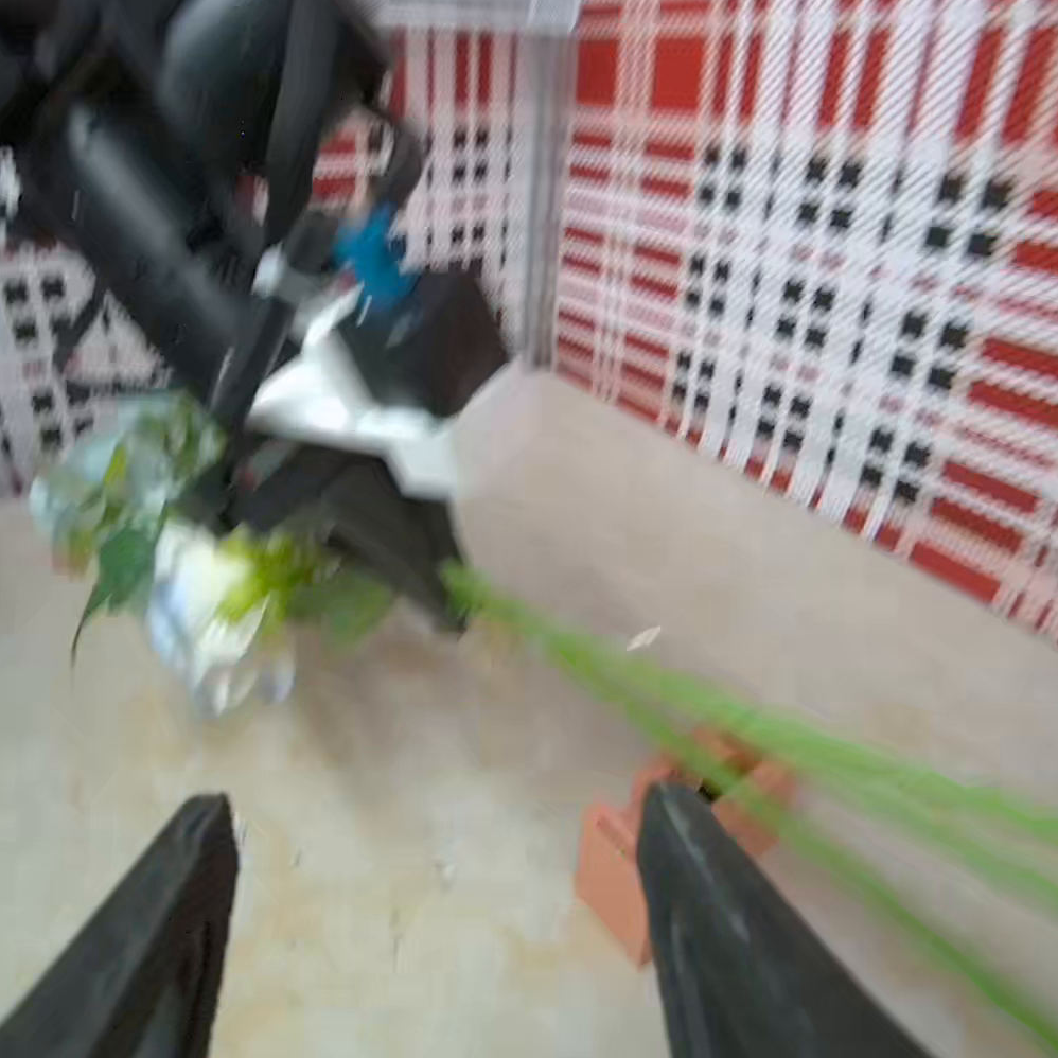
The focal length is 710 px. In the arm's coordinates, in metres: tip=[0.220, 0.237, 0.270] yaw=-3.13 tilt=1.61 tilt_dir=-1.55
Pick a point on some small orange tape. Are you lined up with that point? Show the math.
Small orange tape: at (612, 865)
Spot straight below the gripper: below the image
Offset right in the image ≈ 0.087 m
Offset up in the image ≈ 0.162 m
Image right, in the arm's axes = (cos(yaw), sin(yaw)) = (cos(-3.13), sin(-3.13)) = (-1.000, -0.012)
Image up, in the arm's axes = (-sin(yaw), cos(yaw)) = (0.012, -1.000)
Move = offset right × image right + offset up × image up = 0.087 × (-1.000, -0.012) + 0.162 × (0.012, -1.000) = (-0.085, -0.163) m
Target = tip + move = (0.220, 0.237) + (-0.085, -0.163) = (0.135, 0.074) m
Length of the move = √((-0.085)² + (-0.163)²) = 0.184 m
Lined up (within 0.02 m)? 0.184 ≥ 0.02, so no
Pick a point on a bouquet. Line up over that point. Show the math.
Bouquet: at (210, 614)
Spot straight below the gripper: below the image
Offset right in the image ≈ -0.090 m
Offset up in the image ≈ 0.171 m
Image right, in the arm's axes = (cos(yaw), sin(yaw)) = (cos(-3.13), sin(-3.13)) = (-1.000, -0.012)
Image up, in the arm's axes = (-sin(yaw), cos(yaw)) = (0.012, -1.000)
Move = offset right × image right + offset up × image up = -0.090 × (-1.000, -0.012) + 0.171 × (0.012, -1.000) = (0.092, -0.170) m
Target = tip + move = (0.220, 0.237) + (0.092, -0.170) = (0.312, 0.067) m
Length of the move = √(0.092² + (-0.170)²) = 0.193 m
Lined up before the move (within 0.02 m)? 0.193 ≥ 0.02, so no
